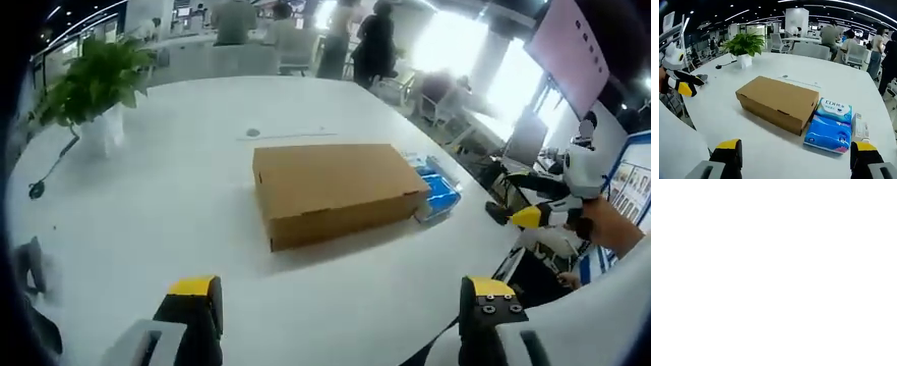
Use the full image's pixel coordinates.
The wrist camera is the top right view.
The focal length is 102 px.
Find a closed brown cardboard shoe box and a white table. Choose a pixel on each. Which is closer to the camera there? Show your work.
Closed brown cardboard shoe box: pixel (778, 102), depth ≈ 33.2 cm
White table: pixel (756, 143), depth ≈ 30.2 cm
Compare the depths: 30.2 < 33.2
Closer to the camera: white table
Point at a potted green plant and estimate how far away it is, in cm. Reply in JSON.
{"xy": [746, 44], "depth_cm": 71.8}
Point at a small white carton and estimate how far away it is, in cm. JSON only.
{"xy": [860, 128], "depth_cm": 26.2}
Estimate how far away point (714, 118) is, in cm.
37.3
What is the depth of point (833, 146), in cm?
25.0
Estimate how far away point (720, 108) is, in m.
0.425
